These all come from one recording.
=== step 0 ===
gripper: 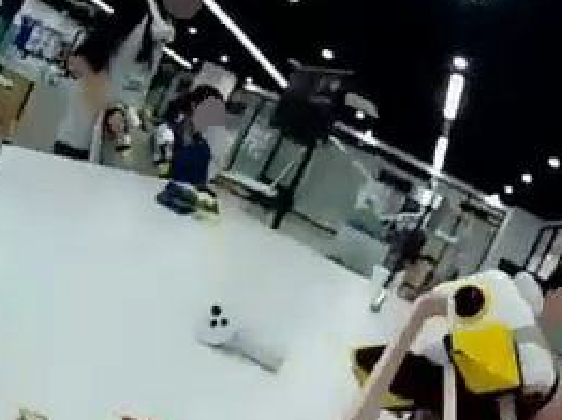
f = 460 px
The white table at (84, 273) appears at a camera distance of 2.0 ft.
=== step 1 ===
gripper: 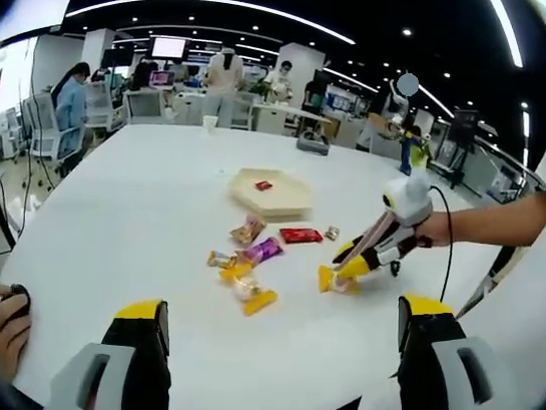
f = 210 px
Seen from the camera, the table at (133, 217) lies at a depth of 1.1 ft.
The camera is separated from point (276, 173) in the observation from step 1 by 2.0 ft.
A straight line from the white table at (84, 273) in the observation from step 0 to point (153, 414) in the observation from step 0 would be 1.0 ft long.
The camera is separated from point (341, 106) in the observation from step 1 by 17.1 ft.
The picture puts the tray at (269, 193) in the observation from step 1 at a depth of 1.8 ft.
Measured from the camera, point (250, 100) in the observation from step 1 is 9.1 ft away.
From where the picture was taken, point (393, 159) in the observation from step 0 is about 18.3 ft away.
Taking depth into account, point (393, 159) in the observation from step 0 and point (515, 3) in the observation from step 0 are 9.9 ft apart.
